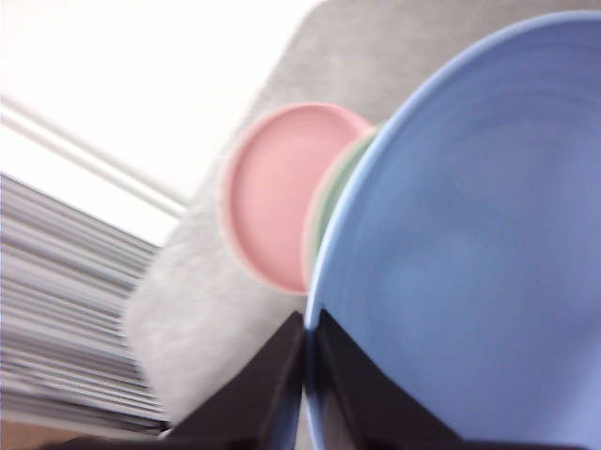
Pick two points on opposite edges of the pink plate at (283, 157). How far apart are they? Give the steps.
Physical size ~ 17.9 cm
Opposite edges: (249, 269), (316, 103)
Size in the image = sqrt((316 - 249)**2 + (269 - 103)**2) = 179 px
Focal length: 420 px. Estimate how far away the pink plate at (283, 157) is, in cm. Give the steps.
Depth = focal length * physical size / size in the image = 420 * 17.9 / 179 = 42.0 cm
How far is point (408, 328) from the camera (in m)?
0.159
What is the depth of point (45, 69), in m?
1.189
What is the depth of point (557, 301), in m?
0.177
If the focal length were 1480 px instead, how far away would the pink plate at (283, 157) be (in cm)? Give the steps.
Depth = focal length * physical size / size in the image = 1480 * 17.9 / 179 = 148.0 cm
